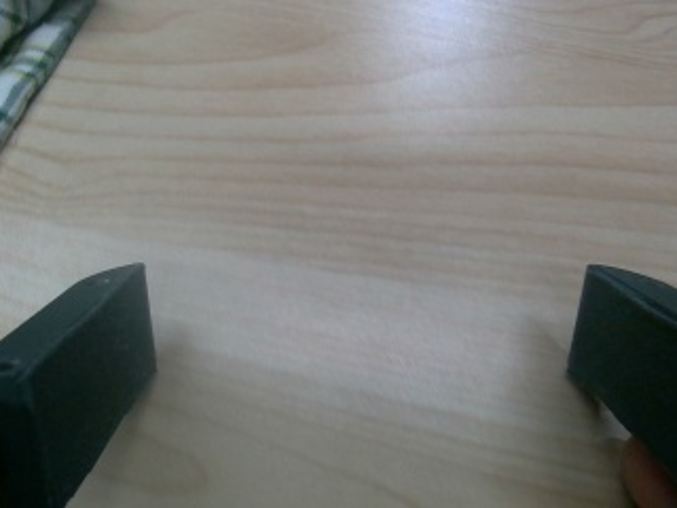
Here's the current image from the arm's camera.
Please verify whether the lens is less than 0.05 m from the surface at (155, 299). no
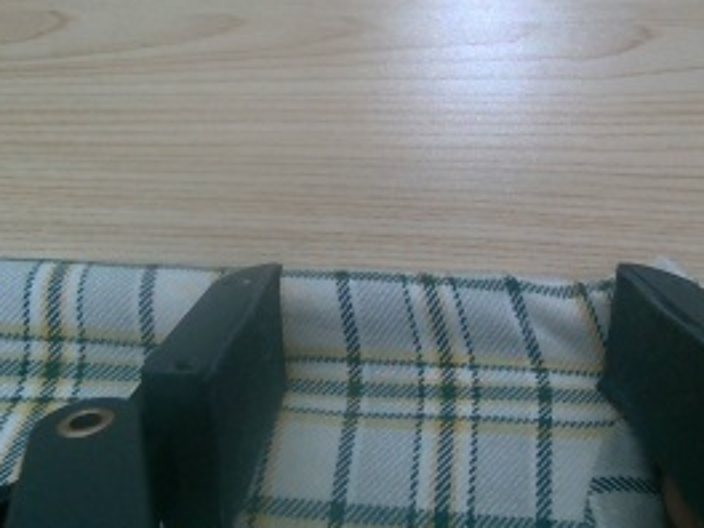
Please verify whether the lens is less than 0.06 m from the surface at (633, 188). no
